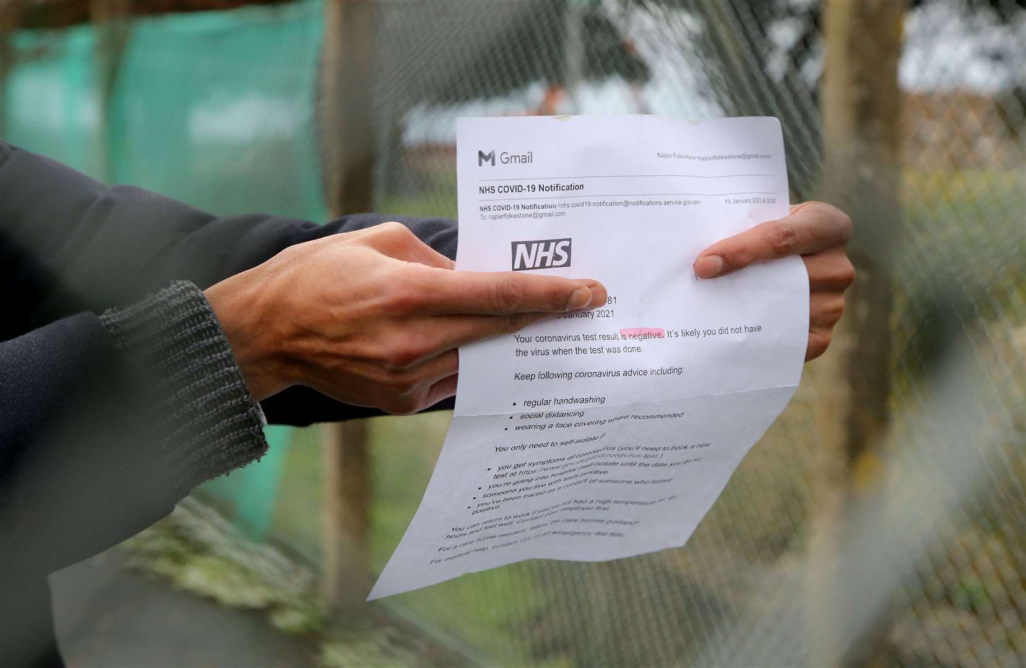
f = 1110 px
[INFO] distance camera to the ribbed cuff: 61.5 centimeters
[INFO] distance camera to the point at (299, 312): 60.9 centimeters
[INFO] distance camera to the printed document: 62.2 centimeters
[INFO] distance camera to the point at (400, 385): 60.8 centimeters
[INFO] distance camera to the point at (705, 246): 64.1 centimeters
